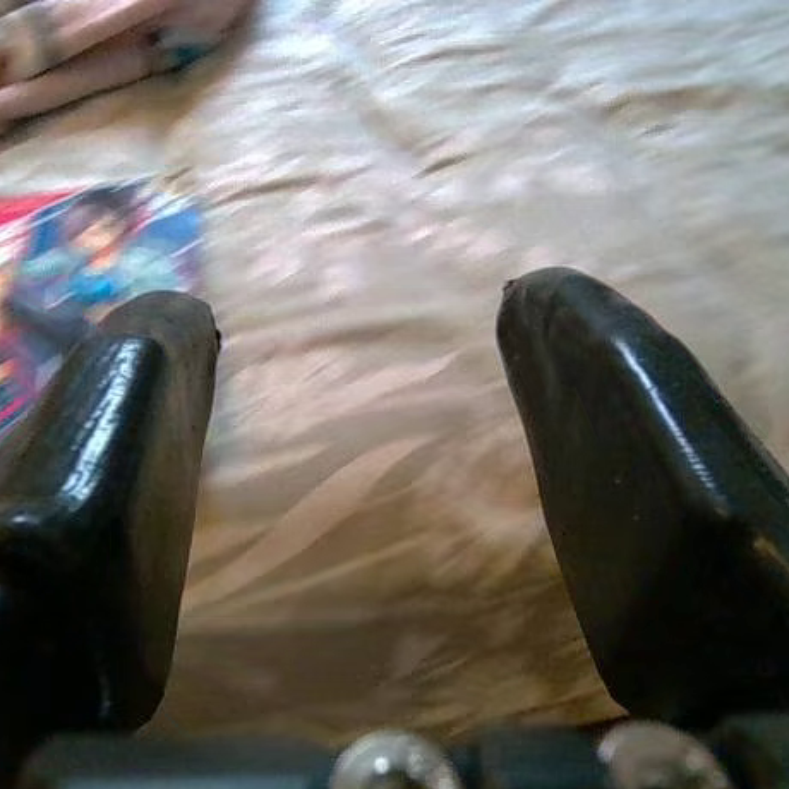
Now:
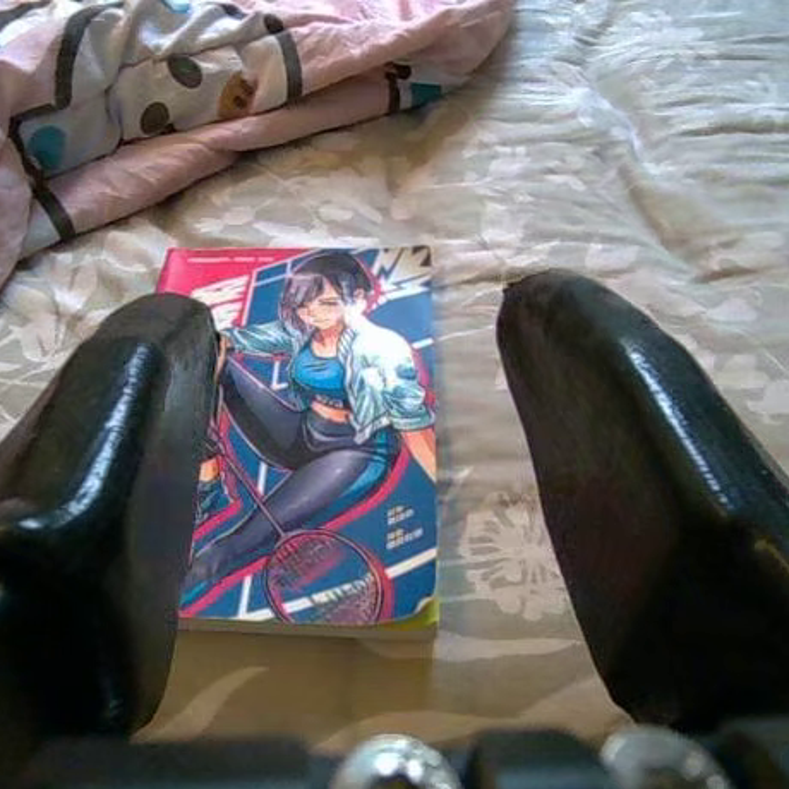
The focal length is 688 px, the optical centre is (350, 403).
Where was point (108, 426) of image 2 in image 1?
on the gripper
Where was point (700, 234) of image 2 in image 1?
[422, 137]
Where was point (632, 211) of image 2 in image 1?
[365, 127]
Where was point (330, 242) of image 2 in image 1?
[101, 186]
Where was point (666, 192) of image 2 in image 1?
[394, 109]
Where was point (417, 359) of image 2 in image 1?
[183, 261]
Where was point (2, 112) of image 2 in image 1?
out of view
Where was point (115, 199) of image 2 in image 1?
out of view
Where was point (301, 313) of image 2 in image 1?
[74, 242]
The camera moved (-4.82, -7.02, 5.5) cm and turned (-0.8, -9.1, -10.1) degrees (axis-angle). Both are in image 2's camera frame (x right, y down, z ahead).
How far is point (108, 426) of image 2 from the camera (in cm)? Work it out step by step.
Match in image 1: it moves with the camera, so can't triangulate
Depth ≈ 6.1 cm
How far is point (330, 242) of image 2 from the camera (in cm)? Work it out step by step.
Match in image 1: (101, 186)
Lens distortion: small
With the camera's turn undone = (101, 186) rotated by (0.8, 9.1, 10.1) degrees = (258, 154)
Disparity in y = 154 − 242 = -88 px
Pixels from centre = 154 − 403 = -249 px
Depth = (focal length × move down − pixels from centre × move ahead) ÷ disparity = (688 × (-7.02) − (-249) × 5.5) ÷ (-88) = (-4829.76 − (-1369.5)) ÷ (-88) = -3460.26 ÷ (-88) = 39.3 cm
